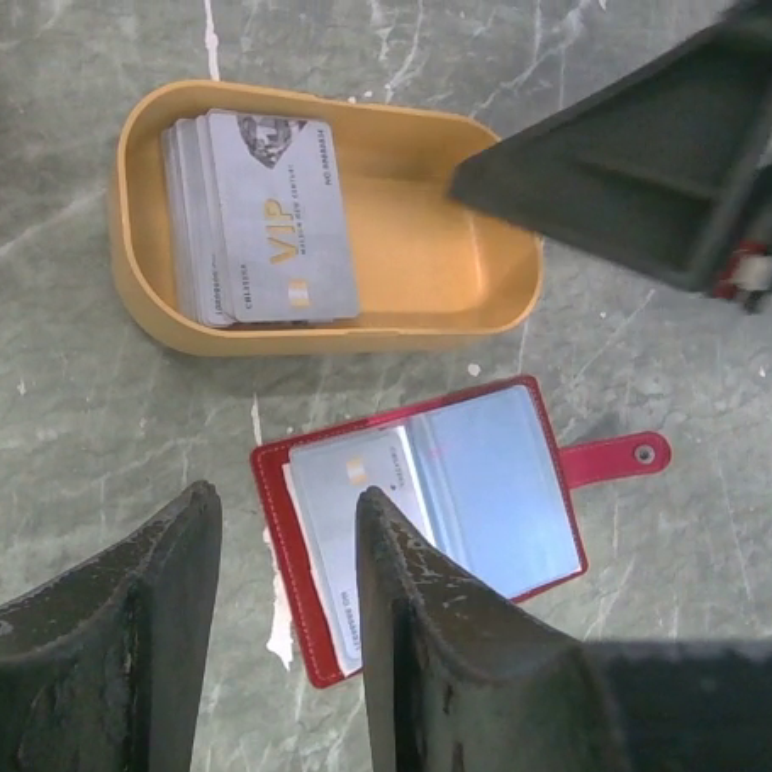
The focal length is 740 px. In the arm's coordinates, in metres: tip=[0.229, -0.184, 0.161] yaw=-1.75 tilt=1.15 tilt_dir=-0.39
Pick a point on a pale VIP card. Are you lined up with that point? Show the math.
Pale VIP card: pixel (275, 173)
Spot straight below the gripper: (130, 531)
Offset right in the image ≈ 0.039 m
Offset up in the image ≈ 0.143 m
Image right, in the arm's axes = (cos(yaw), sin(yaw)) = (cos(-1.75), sin(-1.75)) = (-0.178, -0.984)
Image up, in the arm's axes = (-sin(yaw), cos(yaw)) = (0.984, -0.178)
Move = offset right × image right + offset up × image up = 0.039 × (-0.178, -0.984) + 0.143 × (0.984, -0.178) = (0.134, -0.064) m
Goal = tip + move = (0.229, -0.184) + (0.134, -0.064) = (0.363, -0.248) m
Distance to move = √(0.134² + (-0.064)²) = 0.148 m
Lined up (within 0.02 m)? 0.148 ≥ 0.02, so no
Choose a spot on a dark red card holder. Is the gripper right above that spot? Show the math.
Dark red card holder: pixel (632, 457)
Spot straight below the gripper: (130, 531)
Offset right in the image ≈ 0.239 m
Offset up in the image ≈ 0.045 m
Image right, in the arm's axes = (cos(yaw), sin(yaw)) = (cos(-1.75), sin(-1.75)) = (-0.178, -0.984)
Image up, in the arm's axes = (-sin(yaw), cos(yaw)) = (0.984, -0.178)
Move = offset right × image right + offset up × image up = 0.239 × (-0.178, -0.984) + 0.045 × (0.984, -0.178) = (0.002, -0.243) m
Goal = tip + move = (0.229, -0.184) + (0.002, -0.243) = (0.231, -0.427) m
Distance to move = √(0.002² + (-0.243)²) = 0.243 m
Lined up (within 0.02 m)? 0.243 ≥ 0.02, so no
